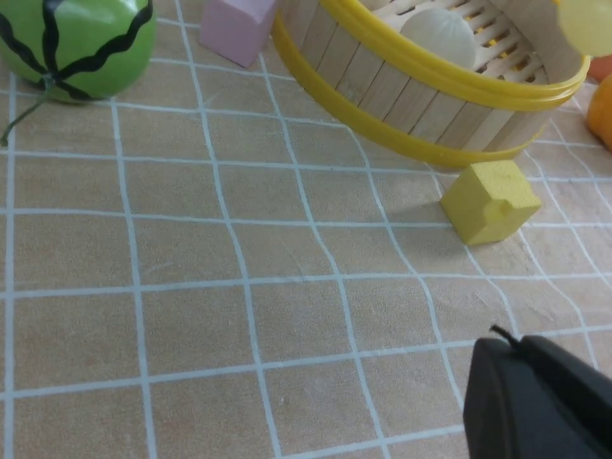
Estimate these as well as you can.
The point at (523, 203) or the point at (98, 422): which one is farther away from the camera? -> The point at (523, 203)
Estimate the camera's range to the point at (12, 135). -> About 27.3 cm
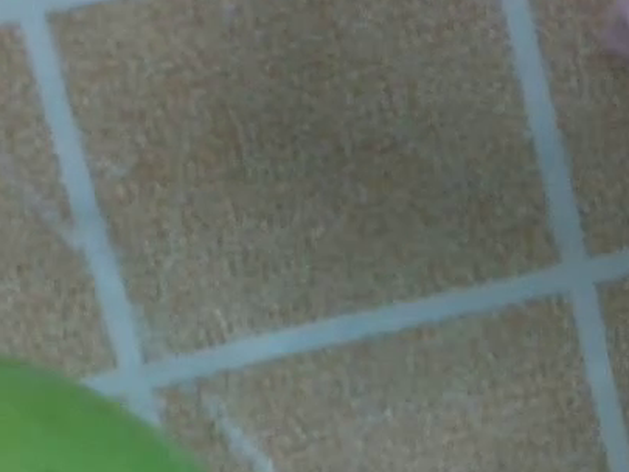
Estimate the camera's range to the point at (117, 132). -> About 15.2 cm
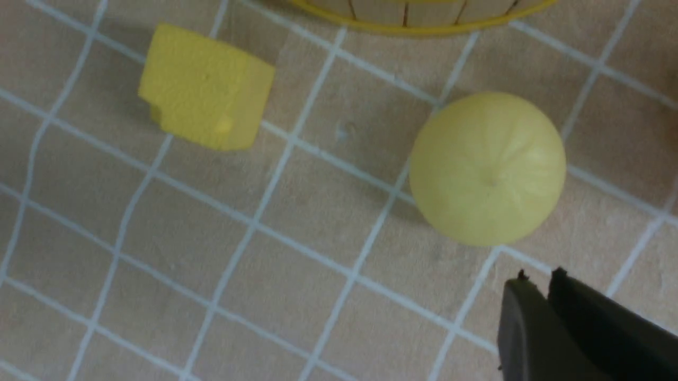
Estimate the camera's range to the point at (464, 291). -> About 20.9 cm
